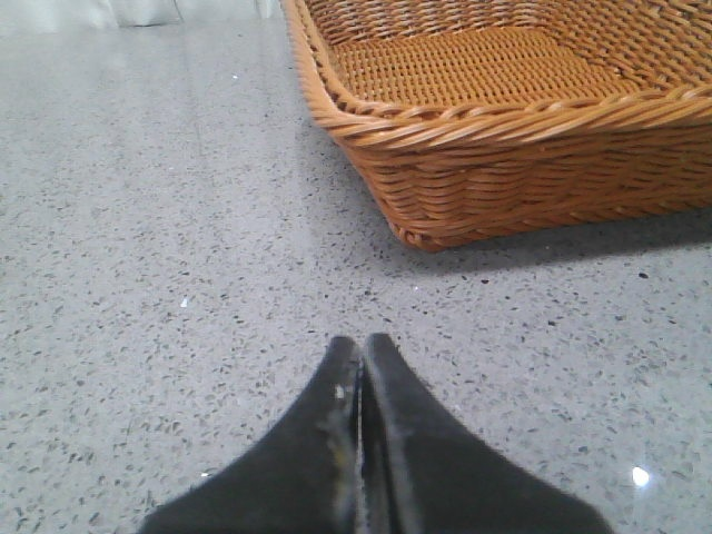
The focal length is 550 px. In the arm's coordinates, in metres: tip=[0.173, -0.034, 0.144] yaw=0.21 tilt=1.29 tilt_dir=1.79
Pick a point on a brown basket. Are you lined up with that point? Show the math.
Brown basket: at (487, 117)
Going straight down, the gripper lands at: (355, 500)
Offset right in the picture ≈ 0.040 m
Offset up in the picture ≈ 0.083 m
Picture right, in the arm's axes = (cos(yaw), sin(yaw)) = (cos(0.21), sin(0.21)) = (0.978, 0.208)
Picture up, in the arm's axes = (-sin(yaw), cos(yaw)) = (-0.208, 0.978)
Move = offset right × picture right + offset up × picture up = 0.040 × (0.978, 0.208) + 0.083 × (-0.208, 0.978) = (0.022, 0.089) m
Target = tip + move = (0.173, -0.034) + (0.022, 0.089) = (0.195, 0.055) m
Length of the move = √(0.022² + 0.089²) = 0.092 m
Lined up (within 0.02 m)? 0.092 ≥ 0.02, so no
